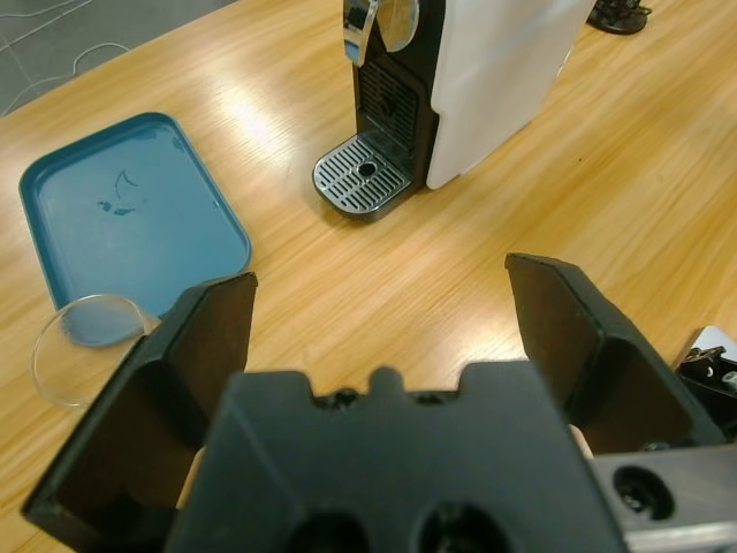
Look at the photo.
Question: Which of these two is further from the camera: the point at 371,137, the point at 143,23?
Answer: point at 143,23

Question: In terms of depth, which comes first from the camera: the point at 133,483 or the point at 28,418?
Answer: point at 133,483

Question: How far away does the point at 415,159 sit from the point where this was shot (millimeters)? Roughly is fine.
Answer: 310

Question: how far away is the point at 320,198 from the camera in this shot
(in millimeters) Roughly is fine.
Answer: 356

